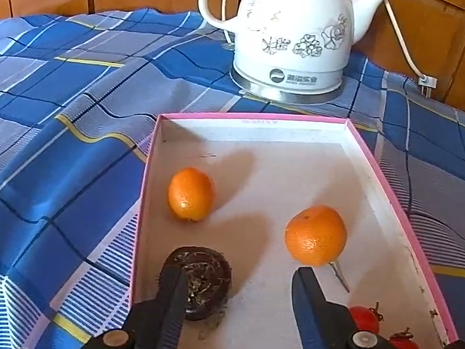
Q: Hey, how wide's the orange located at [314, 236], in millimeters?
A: 40 mm
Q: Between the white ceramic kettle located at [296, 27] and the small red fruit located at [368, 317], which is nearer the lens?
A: the small red fruit
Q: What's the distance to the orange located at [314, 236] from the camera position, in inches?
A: 7.9 in
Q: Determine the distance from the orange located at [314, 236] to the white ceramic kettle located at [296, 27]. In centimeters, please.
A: 24.1 cm
